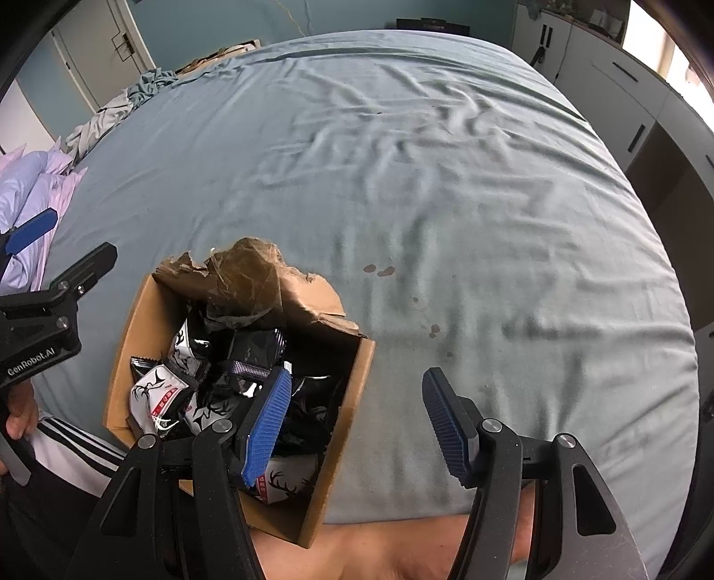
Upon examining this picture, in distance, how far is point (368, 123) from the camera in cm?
31.9

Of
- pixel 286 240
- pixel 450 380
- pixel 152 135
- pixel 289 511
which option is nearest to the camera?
pixel 289 511

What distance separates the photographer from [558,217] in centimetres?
23.8

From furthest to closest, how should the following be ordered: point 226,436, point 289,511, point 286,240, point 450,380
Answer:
1. point 286,240
2. point 450,380
3. point 289,511
4. point 226,436

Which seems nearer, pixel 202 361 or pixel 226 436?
pixel 226 436

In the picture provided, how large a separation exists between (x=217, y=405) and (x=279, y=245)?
0.522 feet

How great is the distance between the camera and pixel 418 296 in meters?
0.23

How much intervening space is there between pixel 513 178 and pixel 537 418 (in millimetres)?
258

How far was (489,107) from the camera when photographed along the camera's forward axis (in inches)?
12.59

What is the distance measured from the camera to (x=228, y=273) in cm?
15.4

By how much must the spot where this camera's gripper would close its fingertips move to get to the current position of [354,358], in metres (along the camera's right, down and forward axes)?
(-0.003, -0.004, 0.028)

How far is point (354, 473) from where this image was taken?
0.19 meters

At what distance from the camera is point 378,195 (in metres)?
0.27

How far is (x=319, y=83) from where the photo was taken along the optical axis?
38.7 cm

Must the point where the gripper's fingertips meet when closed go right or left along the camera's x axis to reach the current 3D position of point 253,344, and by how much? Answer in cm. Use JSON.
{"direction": "left", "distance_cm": 6.5}

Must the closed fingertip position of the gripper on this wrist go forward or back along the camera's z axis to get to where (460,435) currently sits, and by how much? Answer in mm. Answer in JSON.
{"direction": "back", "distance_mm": 57}

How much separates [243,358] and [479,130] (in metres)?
0.39

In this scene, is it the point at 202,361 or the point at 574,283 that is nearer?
the point at 202,361

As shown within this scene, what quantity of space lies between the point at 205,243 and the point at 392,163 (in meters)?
0.23

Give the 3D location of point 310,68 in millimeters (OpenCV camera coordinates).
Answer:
(-100, -507, 431)

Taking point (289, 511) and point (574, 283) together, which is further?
point (574, 283)

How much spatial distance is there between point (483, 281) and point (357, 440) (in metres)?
0.17

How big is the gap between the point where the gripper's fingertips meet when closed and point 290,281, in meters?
0.07

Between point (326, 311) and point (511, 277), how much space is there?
0.17 metres

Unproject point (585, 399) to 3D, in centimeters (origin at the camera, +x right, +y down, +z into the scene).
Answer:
(20.1, 8.5, 17.0)

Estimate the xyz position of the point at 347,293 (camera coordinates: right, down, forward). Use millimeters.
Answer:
(-8, -7, 236)

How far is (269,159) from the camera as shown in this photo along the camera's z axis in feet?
1.02
